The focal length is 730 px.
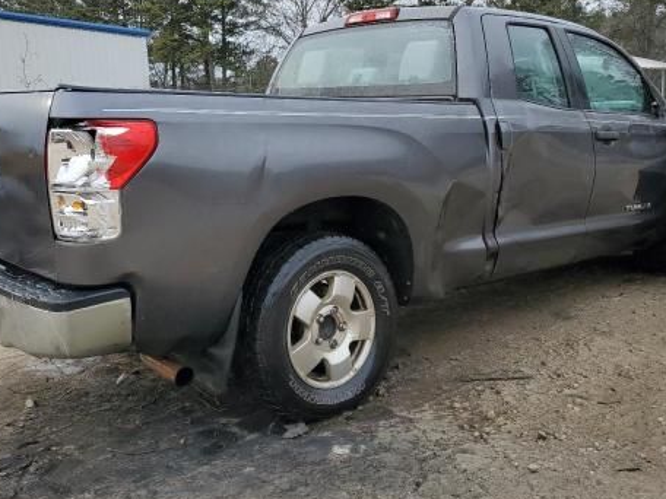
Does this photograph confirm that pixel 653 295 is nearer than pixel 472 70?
No

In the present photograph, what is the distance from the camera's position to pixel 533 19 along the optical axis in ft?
14.4

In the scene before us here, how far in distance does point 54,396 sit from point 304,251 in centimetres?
169

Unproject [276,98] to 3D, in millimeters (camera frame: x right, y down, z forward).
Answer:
(-228, -614, 2964)

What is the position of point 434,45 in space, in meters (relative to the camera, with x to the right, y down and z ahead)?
(0.56, -1.13, 4.04)

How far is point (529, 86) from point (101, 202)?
2.68m

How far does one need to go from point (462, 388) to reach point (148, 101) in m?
2.08

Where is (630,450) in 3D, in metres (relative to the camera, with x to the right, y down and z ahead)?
(1.20, 0.81, 2.97)

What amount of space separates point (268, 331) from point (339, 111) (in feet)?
3.24

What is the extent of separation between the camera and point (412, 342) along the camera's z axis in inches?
174

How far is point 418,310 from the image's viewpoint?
5.12 m

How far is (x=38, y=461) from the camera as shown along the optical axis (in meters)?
3.07

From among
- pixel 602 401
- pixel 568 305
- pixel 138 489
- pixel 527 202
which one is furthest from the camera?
pixel 568 305

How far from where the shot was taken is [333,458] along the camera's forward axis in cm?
297

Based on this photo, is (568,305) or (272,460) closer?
(272,460)

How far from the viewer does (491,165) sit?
3778 mm

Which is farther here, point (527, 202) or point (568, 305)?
point (568, 305)

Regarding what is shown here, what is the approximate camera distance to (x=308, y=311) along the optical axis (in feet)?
10.2

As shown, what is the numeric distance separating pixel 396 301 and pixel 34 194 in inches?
67.7

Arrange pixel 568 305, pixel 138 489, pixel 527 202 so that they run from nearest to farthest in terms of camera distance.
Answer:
pixel 138 489 → pixel 527 202 → pixel 568 305

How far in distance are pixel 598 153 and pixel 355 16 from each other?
5.69ft

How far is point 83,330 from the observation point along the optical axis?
2.50 metres

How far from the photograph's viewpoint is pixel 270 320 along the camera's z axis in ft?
9.67
